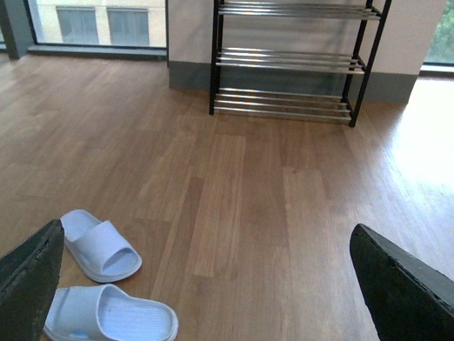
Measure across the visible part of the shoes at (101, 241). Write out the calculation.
Real size: about 9.9 cm
Edges: (77, 263), (116, 229)
Size in pixels = sqrt((116 - 77)^2 + (263 - 229)^2) = 52 px
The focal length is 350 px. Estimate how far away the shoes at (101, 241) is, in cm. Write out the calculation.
Distance = focal length * real size / size in pixels = 350 * 9.9 / 52 = 66.6 cm
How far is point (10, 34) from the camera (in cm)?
181.3
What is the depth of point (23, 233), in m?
0.786
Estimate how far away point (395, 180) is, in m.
0.924
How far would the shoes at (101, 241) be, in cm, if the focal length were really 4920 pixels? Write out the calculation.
Distance = focal length * real size / size in pixels = 4920 * 9.9 / 52 = 936.7 cm
